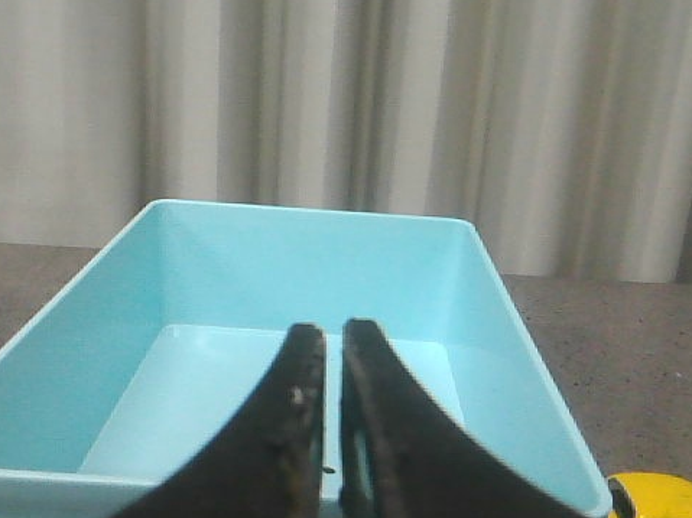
Range to point (425, 400)? 3.5 inches
Point (259, 334) is how far from point (691, 228)? 17.9 inches
How far is point (678, 284) away from point (530, 186)? 7.4 inches
